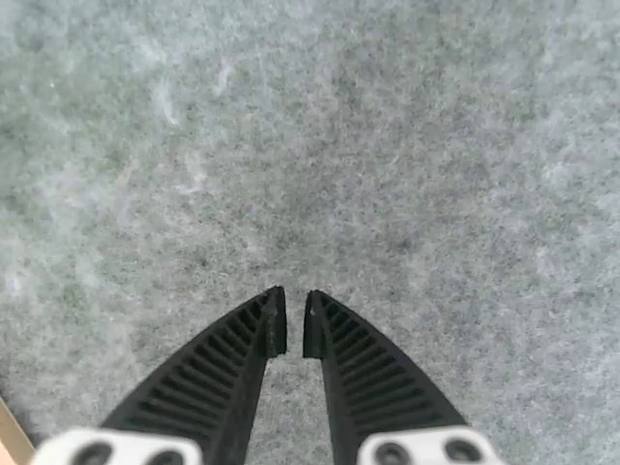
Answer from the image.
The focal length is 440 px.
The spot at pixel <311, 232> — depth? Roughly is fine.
145mm

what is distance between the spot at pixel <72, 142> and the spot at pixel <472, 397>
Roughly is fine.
158mm

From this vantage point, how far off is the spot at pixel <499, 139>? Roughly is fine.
142mm

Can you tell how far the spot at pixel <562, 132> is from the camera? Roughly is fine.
141mm

